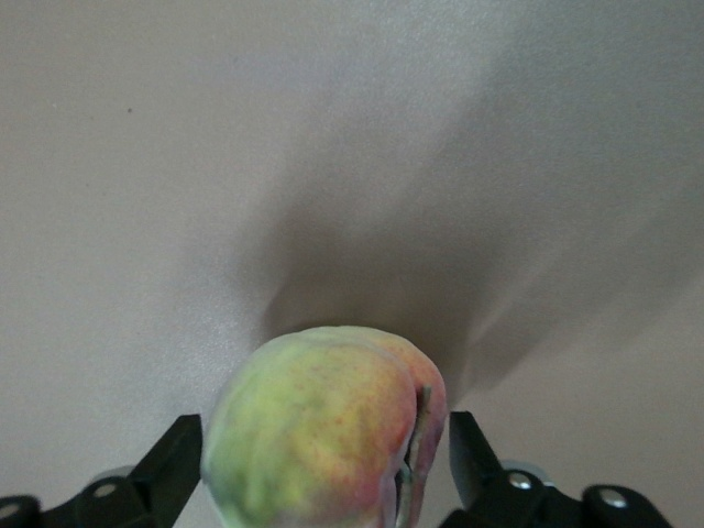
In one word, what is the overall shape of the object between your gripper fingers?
Round
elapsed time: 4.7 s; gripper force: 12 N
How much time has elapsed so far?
The elapsed time is 4.7 s.
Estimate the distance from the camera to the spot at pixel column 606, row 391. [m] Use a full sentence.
From the lens, the spot at pixel column 606, row 391 is about 0.163 m away.
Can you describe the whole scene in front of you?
A peach-like fruit with green, yellow and reddish skin sits between two black gripper fingers at the bottom of the view. Behind it is a plain, pale greyish surface with soft shadows spreading up and to the right. Nothing else stands out apart from a tiny dark speck on the surface.
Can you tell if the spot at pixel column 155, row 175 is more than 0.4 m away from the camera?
no
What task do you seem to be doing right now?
I seem to be grasping or handling a peach-like fruit with my gripper.
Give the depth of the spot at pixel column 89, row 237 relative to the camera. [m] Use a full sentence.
The camera depth at the spot at pixel column 89, row 237 is 0.168 m.
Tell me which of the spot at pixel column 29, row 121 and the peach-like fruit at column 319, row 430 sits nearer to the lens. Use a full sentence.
Between the spot at pixel column 29, row 121 and the peach-like fruit at column 319, row 430, the one more in the foreground is the peach-like fruit at column 319, row 430.
